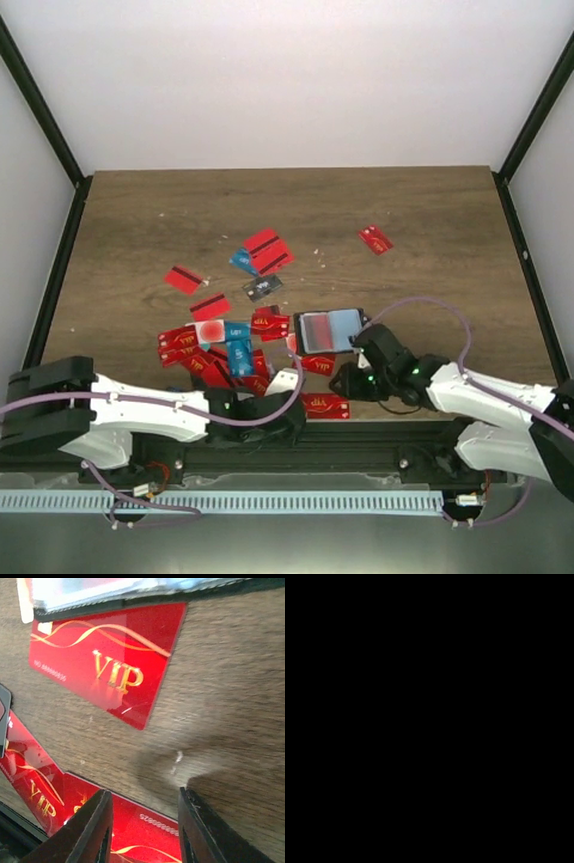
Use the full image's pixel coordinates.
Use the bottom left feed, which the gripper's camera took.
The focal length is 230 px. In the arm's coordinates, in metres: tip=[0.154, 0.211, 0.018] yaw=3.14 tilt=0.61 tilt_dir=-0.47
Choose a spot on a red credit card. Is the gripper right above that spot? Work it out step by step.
Red credit card: at (108, 660)
Going straight down, the gripper lands at: (158, 792)
Gap right in the image: about -0.025 m
Gap up in the image: about 0.059 m
Image right, in the arm's axes = (cos(yaw), sin(yaw)) = (cos(3.14), sin(3.14)) = (-1.000, 0.002)
Image up, in the arm's axes = (-sin(yaw), cos(yaw)) = (-0.002, -1.000)
Move = gap right * image right + gap up * image up = -0.025 * (-1.000, 0.002) + 0.059 * (-0.002, -1.000) = (0.025, -0.059) m
Goal = tip + move = (0.154, 0.211) + (0.025, -0.059) = (0.179, 0.152) m
Length of the move = sqrt(0.025^2 + (-0.059)^2) = 0.064 m
Lined up (within 0.02 m)? 0.064 >= 0.02, so no
